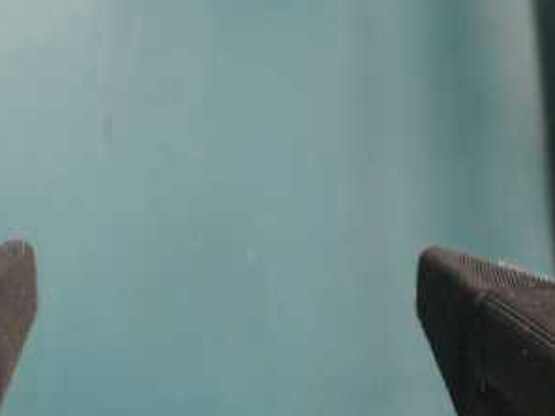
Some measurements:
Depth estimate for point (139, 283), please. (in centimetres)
25.5 cm.
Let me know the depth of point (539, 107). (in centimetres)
28.6 cm.
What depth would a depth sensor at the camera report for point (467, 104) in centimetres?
28.5 cm.
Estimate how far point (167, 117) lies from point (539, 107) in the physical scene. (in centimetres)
8.8 cm.
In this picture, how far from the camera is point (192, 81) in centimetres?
28.0 cm.
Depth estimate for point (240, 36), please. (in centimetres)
28.7 cm.
